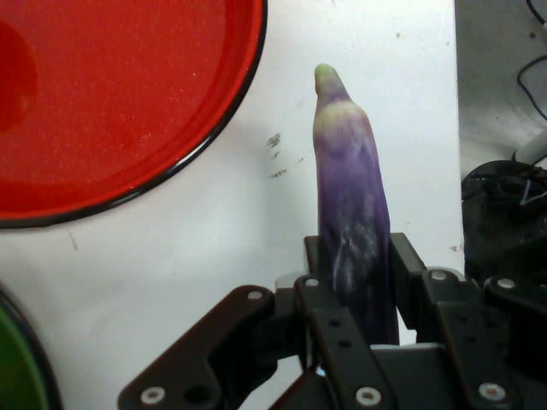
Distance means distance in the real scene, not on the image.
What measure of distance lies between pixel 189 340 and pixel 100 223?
0.174 metres

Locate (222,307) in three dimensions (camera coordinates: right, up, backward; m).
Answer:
(-0.014, -0.028, -0.140)

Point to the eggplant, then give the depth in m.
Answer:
(349, 213), 0.186 m

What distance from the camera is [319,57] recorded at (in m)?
0.317

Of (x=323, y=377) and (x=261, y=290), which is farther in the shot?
(x=261, y=290)

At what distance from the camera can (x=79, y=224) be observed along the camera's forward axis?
0.913ft

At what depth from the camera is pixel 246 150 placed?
0.972 ft

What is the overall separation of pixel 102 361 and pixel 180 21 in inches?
7.70

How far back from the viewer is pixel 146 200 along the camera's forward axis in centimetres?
28.4

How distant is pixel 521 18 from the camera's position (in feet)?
3.453

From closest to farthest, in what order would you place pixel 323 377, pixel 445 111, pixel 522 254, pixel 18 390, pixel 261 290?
pixel 323 377
pixel 261 290
pixel 18 390
pixel 445 111
pixel 522 254

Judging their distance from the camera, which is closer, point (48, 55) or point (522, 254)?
point (48, 55)

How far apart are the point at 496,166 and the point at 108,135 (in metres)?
0.684

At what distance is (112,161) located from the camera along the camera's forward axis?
28.1 cm

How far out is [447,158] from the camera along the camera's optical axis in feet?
1.002

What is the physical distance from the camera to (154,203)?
0.284m

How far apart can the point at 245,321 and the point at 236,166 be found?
0.553 ft

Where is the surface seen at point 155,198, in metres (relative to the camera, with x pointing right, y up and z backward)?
(-0.065, 0.003, -0.285)
